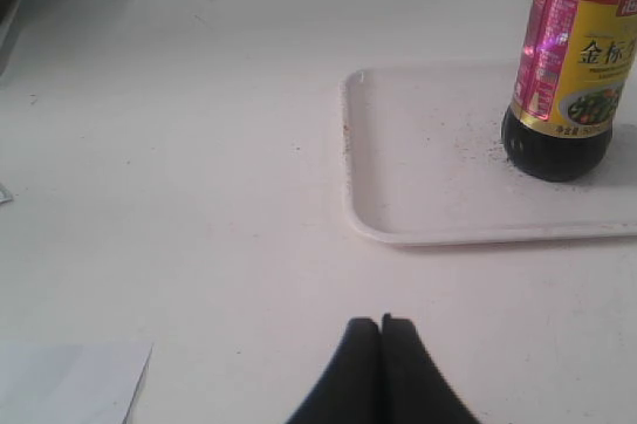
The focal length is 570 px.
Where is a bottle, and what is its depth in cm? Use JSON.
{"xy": [580, 62], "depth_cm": 30.7}
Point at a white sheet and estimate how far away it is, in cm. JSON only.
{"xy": [59, 421], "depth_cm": 25.2}
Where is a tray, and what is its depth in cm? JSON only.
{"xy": [398, 175], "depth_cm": 37.3}
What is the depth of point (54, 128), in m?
0.41
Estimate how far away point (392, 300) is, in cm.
29.9
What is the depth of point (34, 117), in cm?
42.5
